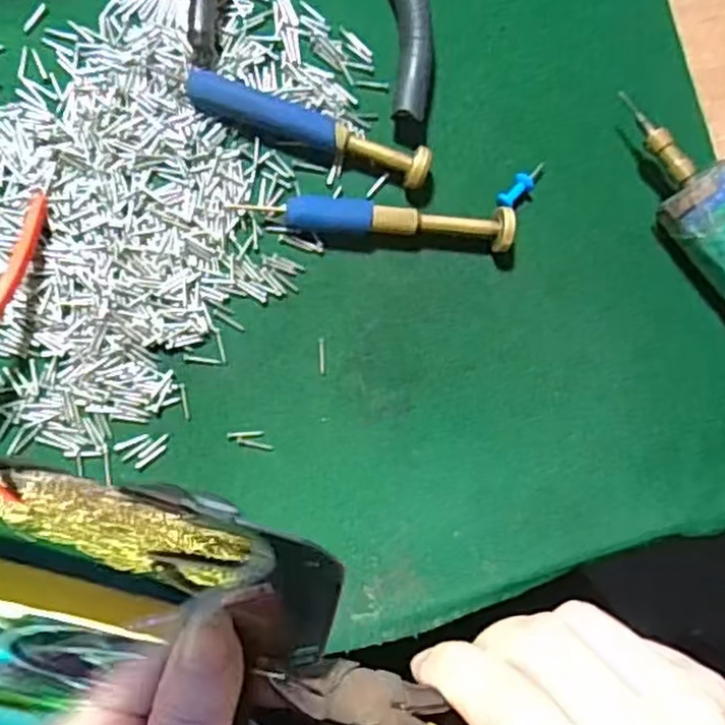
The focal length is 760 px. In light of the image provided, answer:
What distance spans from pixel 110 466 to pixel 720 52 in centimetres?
28.0

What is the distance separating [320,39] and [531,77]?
0.081 m

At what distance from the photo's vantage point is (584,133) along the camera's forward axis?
29.2 cm

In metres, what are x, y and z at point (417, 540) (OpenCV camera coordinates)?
(0.019, 0.061, 0.262)

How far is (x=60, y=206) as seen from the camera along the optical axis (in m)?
0.251

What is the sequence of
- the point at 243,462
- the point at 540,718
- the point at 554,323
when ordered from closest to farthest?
the point at 540,718 < the point at 243,462 < the point at 554,323

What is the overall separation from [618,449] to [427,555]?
0.080 metres

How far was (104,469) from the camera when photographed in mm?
246

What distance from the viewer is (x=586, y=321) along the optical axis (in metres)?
0.283

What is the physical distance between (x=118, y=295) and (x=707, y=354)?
21.4 centimetres

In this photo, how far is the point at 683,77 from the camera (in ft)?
0.992

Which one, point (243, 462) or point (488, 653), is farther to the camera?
point (243, 462)

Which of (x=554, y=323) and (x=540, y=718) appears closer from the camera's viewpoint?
(x=540, y=718)

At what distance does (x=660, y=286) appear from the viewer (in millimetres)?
290

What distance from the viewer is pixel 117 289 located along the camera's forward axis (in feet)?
0.822

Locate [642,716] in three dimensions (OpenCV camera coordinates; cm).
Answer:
(7.0, 8.9, 19.3)

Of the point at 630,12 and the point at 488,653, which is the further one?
the point at 630,12

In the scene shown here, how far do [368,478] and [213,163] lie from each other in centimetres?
12.2

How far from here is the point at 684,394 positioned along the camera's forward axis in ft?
0.938

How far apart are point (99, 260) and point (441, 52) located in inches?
5.77

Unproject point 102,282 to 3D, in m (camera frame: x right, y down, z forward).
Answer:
(-0.087, -0.027, 0.250)

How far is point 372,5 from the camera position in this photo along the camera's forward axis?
281mm

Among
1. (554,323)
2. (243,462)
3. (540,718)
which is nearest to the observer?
(540,718)
